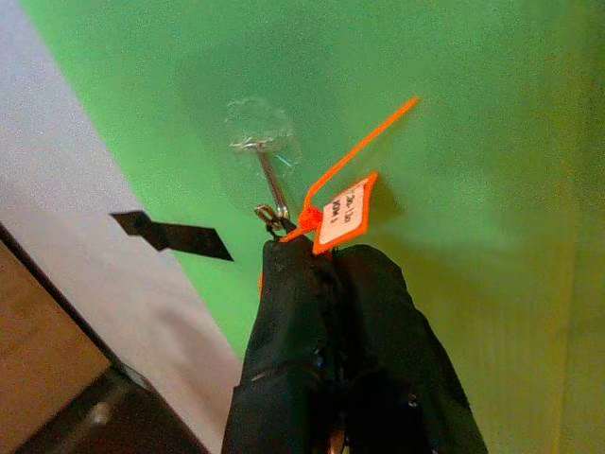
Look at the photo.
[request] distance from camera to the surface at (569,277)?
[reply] The surface at (569,277) sits about 8.4 centimeters away.
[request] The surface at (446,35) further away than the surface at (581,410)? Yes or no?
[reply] no
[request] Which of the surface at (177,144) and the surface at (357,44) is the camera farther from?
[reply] The surface at (177,144).
